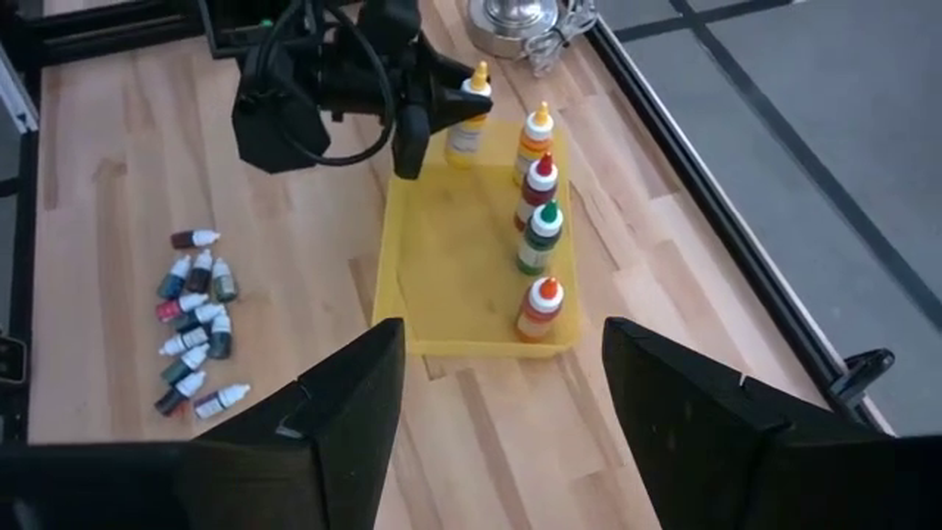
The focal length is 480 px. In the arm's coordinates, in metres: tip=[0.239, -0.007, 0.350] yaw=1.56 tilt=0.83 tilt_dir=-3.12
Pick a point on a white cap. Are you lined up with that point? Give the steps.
White cap: pixel (192, 383)
Going straight down, the gripper lands at: (491, 463)
Gap right in the image ≈ -0.279 m
Gap up in the image ≈ 0.065 m
Image right, in the arm's axes = (cos(yaw), sin(yaw)) = (cos(1.56), sin(1.56)) = (0.011, 1.000)
Image up, in the arm's axes = (-sin(yaw), cos(yaw)) = (-1.000, 0.011)
Move = gap right * image right + gap up * image up = -0.279 * (0.011, 1.000) + 0.065 * (-1.000, 0.011) = (-0.068, -0.278) m
New position = tip + move = (0.239, -0.007) + (-0.068, -0.278) = (0.171, -0.285) m
Length of the move = sqrt((-0.068)^2 + (-0.278)^2) = 0.286 m
Lined up (within 0.02 m)? 0.286 >= 0.02, so no
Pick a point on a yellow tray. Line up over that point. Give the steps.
Yellow tray: pixel (452, 284)
Going straight down, the gripper lands at: (491, 463)
Gap right in the image ≈ -0.038 m
Gap up in the image ≈ 0.176 m
Image right, in the arm's axes = (cos(yaw), sin(yaw)) = (cos(1.56), sin(1.56)) = (0.011, 1.000)
Image up, in the arm's axes = (-sin(yaw), cos(yaw)) = (-1.000, 0.011)
Move = gap right * image right + gap up * image up = -0.038 * (0.011, 1.000) + 0.176 * (-1.000, 0.011) = (-0.176, -0.036) m
New position = tip + move = (0.239, -0.007) + (-0.176, -0.036) = (0.063, -0.043) m
Length of the move = sqrt((-0.176)^2 + (-0.036)^2) = 0.180 m
Lined up already (within 0.02 m)? 0.180 >= 0.02, so no
